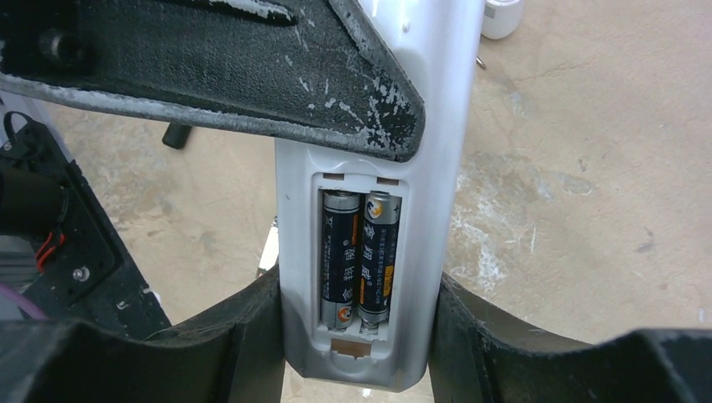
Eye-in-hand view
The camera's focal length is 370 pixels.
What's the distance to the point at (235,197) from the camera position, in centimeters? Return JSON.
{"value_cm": 32.7}
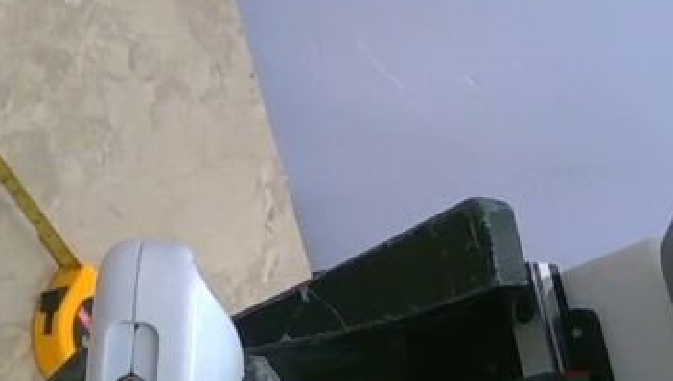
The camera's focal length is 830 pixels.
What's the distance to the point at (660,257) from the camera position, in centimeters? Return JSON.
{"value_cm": 17.6}
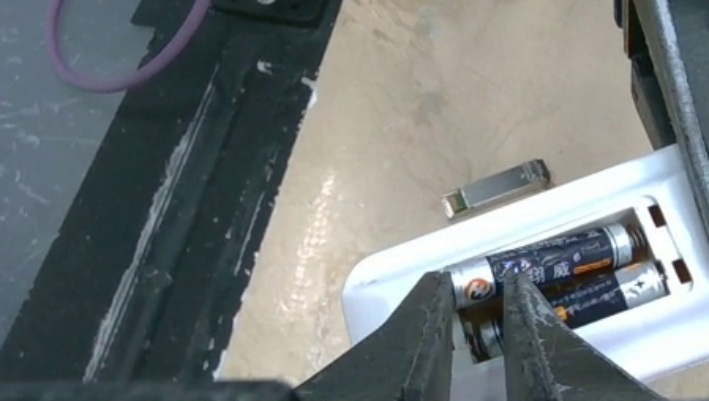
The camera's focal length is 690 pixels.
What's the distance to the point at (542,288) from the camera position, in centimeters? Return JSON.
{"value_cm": 14.7}
